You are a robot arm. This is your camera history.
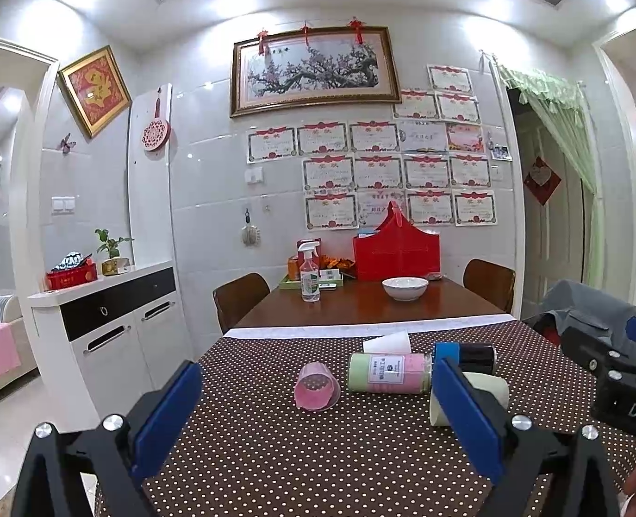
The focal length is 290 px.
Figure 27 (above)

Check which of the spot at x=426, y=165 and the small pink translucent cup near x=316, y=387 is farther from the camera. The spot at x=426, y=165
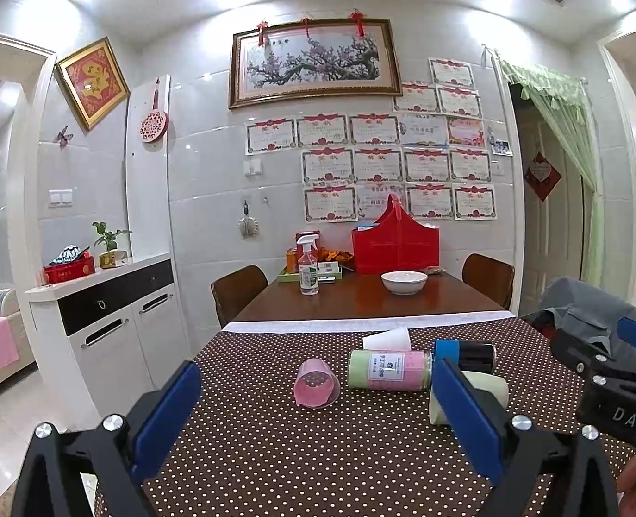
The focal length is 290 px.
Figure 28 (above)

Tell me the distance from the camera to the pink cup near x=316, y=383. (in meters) 0.41 m
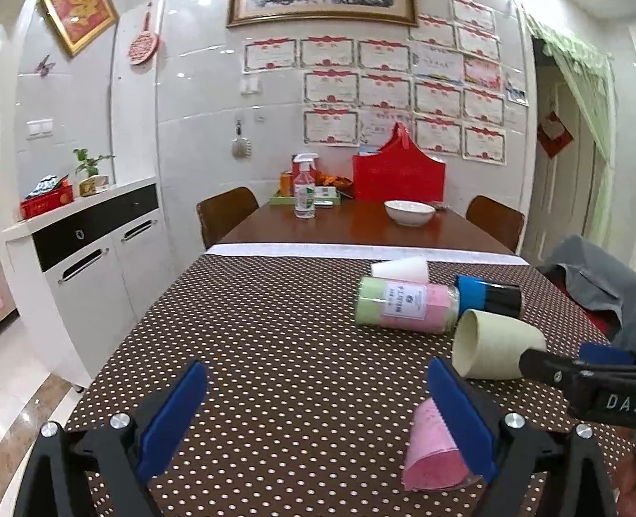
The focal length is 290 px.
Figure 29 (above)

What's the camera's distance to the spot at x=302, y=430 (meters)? 0.23 m
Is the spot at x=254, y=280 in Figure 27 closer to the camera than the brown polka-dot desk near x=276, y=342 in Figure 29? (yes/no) No
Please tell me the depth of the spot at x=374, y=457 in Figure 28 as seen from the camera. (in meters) 0.28 m
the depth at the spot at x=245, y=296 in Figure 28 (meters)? 1.13 m
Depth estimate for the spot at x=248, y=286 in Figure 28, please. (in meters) 1.19 m
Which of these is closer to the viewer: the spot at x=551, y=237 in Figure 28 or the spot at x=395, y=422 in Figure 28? The spot at x=395, y=422 in Figure 28
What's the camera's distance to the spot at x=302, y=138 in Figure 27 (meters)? 1.47 m
